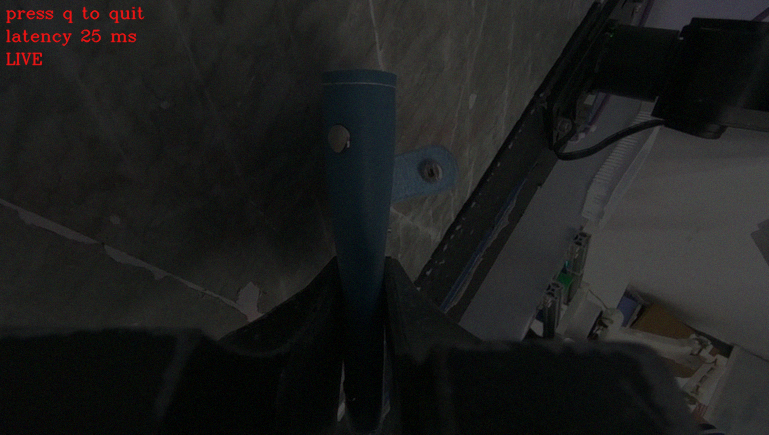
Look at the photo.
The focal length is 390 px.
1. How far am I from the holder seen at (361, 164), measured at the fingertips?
Close to 6.0 cm.
